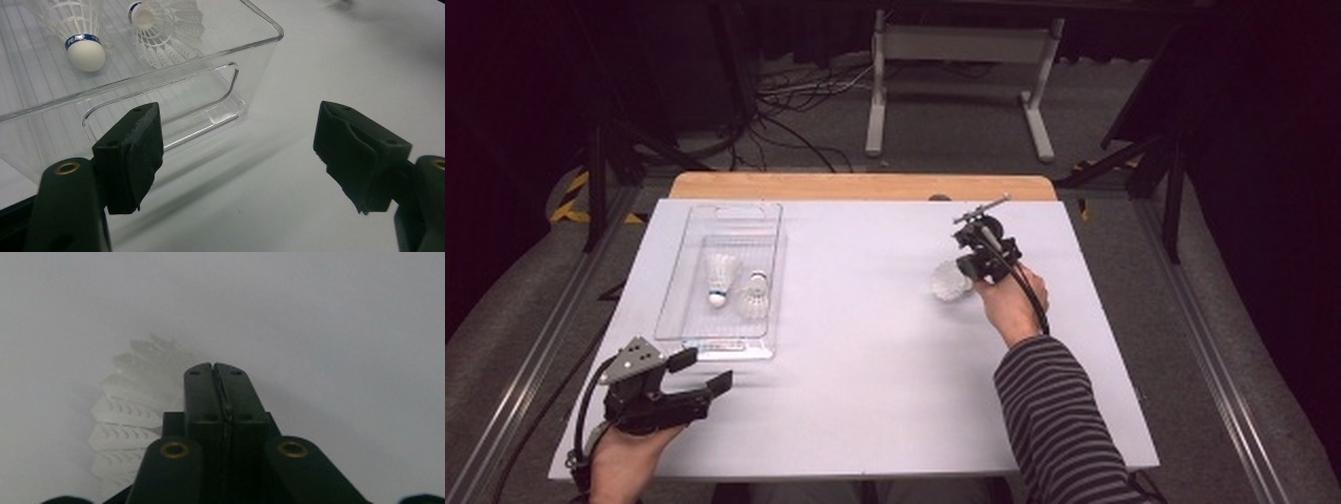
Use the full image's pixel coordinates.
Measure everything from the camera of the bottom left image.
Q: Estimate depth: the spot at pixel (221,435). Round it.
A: Looks like 8 centimeters.
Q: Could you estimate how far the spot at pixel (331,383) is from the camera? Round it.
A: 20 centimeters from the camera.
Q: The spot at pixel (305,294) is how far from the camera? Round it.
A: Roughly 21 centimeters.
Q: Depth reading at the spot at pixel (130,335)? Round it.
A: I'd say 19 centimeters.
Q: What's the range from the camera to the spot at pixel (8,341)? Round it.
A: It's roughly 17 centimeters from the lens.
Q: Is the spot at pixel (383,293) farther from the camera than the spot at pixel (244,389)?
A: yep
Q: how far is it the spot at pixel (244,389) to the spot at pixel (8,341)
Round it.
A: Roughly 14 centimeters.
